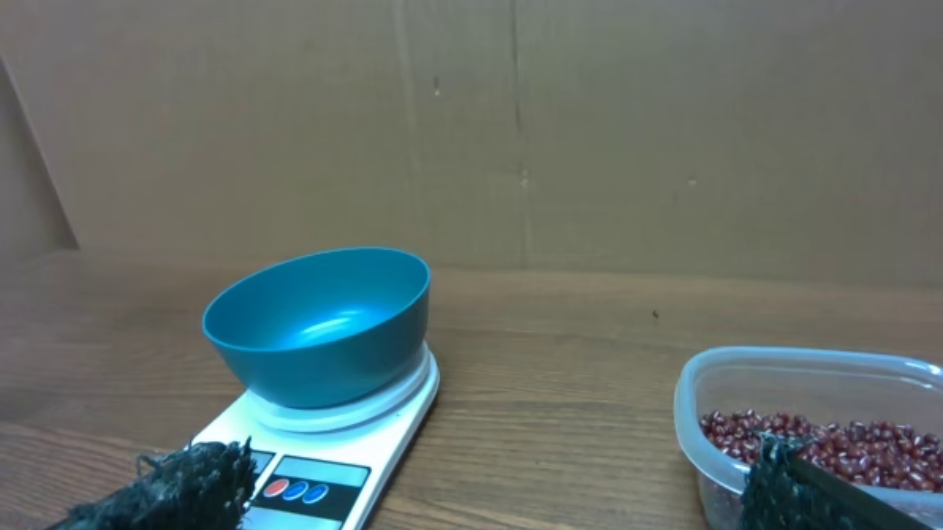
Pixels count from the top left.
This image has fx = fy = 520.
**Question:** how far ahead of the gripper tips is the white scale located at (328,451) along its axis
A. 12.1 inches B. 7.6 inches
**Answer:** B

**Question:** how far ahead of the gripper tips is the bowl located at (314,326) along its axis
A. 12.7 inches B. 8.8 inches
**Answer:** A

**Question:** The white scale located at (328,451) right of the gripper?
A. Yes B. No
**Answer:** B

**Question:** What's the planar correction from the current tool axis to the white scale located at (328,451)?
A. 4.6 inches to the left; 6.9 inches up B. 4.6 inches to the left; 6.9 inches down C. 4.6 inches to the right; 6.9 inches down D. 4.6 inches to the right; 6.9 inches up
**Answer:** B

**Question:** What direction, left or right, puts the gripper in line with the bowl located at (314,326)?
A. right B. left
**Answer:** B

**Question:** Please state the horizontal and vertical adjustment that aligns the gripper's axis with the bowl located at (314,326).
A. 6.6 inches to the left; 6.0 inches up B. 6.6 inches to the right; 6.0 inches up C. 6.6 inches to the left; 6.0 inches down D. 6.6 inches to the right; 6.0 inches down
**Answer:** C

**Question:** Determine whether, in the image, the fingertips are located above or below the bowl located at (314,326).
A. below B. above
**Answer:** A

